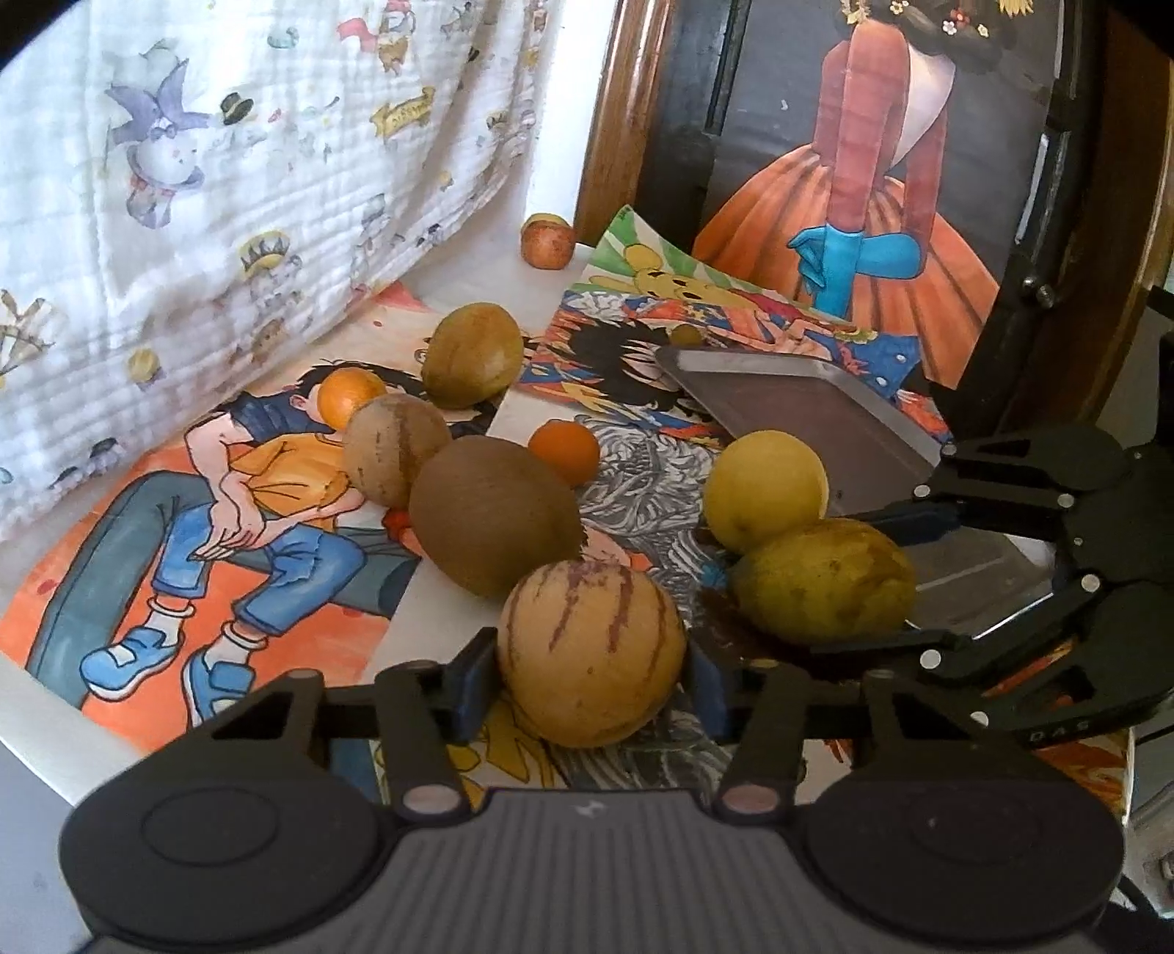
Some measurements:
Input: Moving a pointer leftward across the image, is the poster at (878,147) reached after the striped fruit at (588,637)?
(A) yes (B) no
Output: B
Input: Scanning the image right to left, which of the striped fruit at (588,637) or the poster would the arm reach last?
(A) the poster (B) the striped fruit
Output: B
